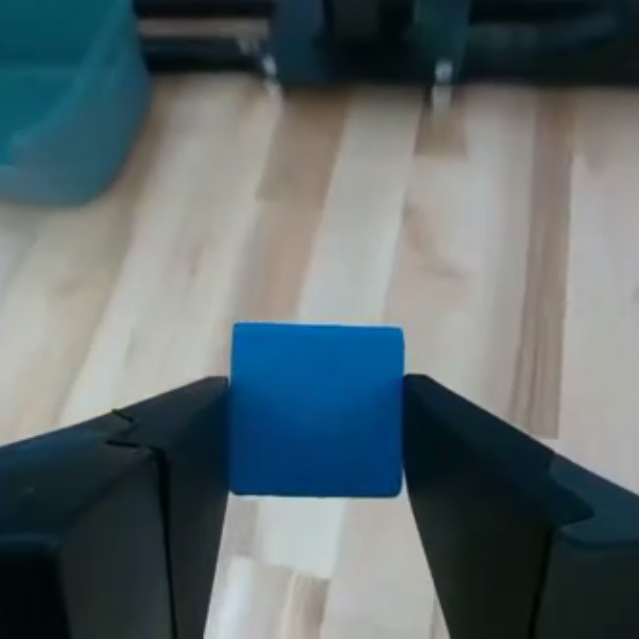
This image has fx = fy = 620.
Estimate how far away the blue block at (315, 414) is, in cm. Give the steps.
True span ≈ 2.9 cm
Opposite edges: (314, 496), (317, 327)
Apparent span = √((317 − 314)² + (496 − 327)²) = 169 px
Depth = focal length × true span / apparent span = 620 × 2.9 / 169 = 10.6 cm
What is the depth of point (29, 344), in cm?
35.6
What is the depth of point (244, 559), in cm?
27.9
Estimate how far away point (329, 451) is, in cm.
10.6
